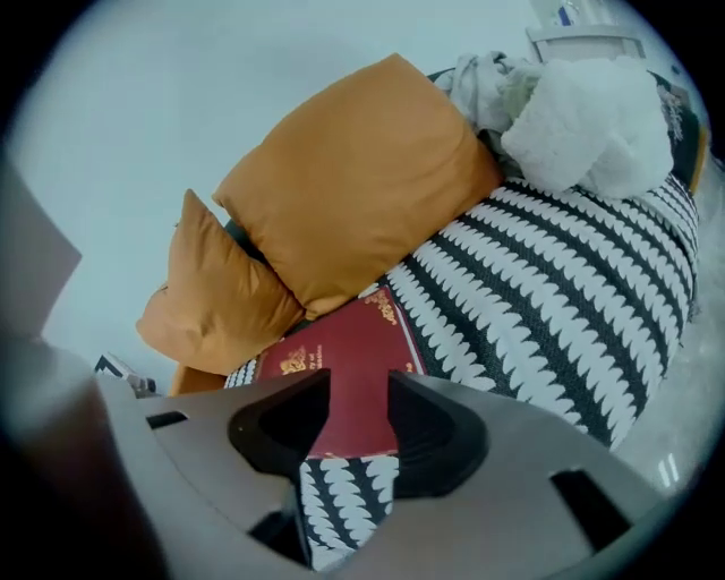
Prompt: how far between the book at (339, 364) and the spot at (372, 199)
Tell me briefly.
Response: roughly 0.242 metres

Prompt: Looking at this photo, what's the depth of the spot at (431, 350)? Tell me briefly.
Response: Around 0.192 metres.

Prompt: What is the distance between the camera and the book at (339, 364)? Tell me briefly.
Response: 0.184 metres, roughly.

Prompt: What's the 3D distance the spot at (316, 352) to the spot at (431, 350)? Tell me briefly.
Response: Estimated: 0.144 metres.

